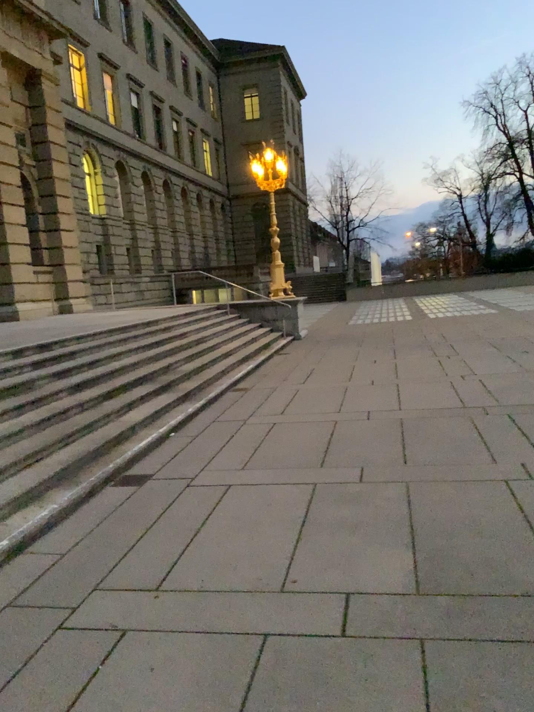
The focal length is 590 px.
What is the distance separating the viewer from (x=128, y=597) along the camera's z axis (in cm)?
334

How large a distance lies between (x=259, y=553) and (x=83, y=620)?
3.63 ft

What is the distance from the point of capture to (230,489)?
16.1 feet

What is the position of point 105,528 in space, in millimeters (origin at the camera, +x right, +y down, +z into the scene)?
(-1172, 1319, 4332)

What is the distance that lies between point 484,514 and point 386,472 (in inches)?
41.5

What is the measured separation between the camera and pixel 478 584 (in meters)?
3.15

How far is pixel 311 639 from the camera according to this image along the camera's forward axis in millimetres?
2812

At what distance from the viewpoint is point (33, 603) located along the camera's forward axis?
337 centimetres

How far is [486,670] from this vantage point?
2486mm

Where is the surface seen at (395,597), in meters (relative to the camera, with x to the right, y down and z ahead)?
(0.68, 1.31, 3.10)

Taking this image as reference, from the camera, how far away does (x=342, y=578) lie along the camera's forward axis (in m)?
3.35

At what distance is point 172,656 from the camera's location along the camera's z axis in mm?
2787

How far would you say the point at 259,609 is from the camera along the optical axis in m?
3.12

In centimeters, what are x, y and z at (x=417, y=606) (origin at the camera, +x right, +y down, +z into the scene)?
(77, 131, 300)
